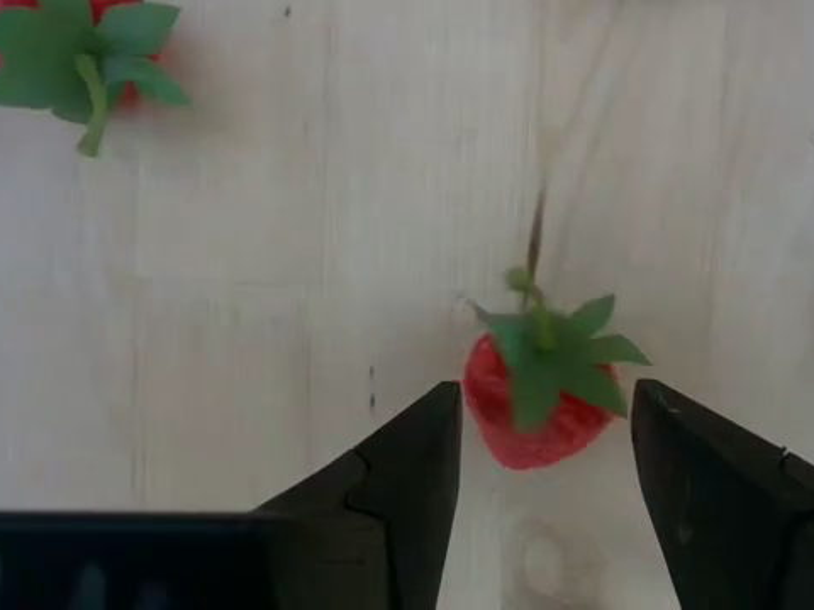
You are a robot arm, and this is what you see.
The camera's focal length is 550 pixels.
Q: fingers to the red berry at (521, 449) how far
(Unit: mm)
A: Around 9 mm, I'd say.
